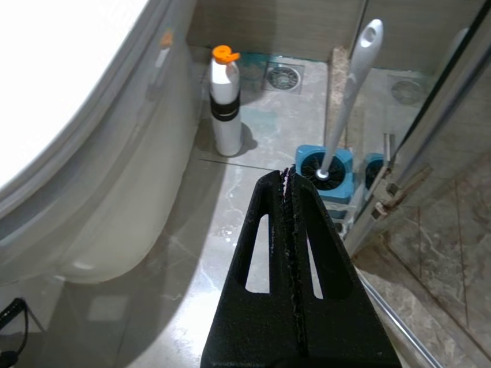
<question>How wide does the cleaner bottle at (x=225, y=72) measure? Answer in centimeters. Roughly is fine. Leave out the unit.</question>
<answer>6</answer>
